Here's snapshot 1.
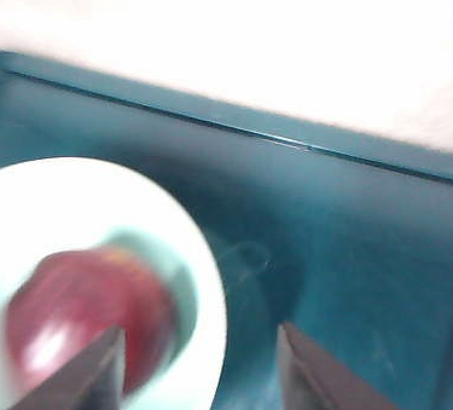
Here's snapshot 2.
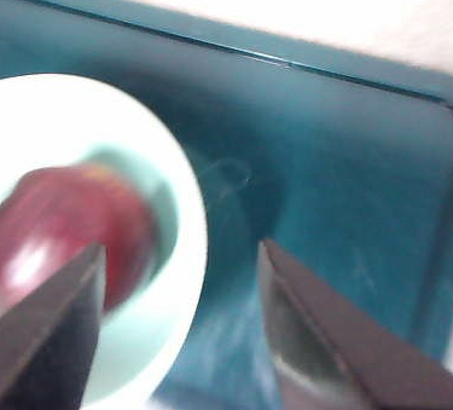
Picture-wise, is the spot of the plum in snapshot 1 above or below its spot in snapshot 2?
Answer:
Below.
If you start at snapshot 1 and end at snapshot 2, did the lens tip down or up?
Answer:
Down.
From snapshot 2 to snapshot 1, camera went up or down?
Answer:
Up.
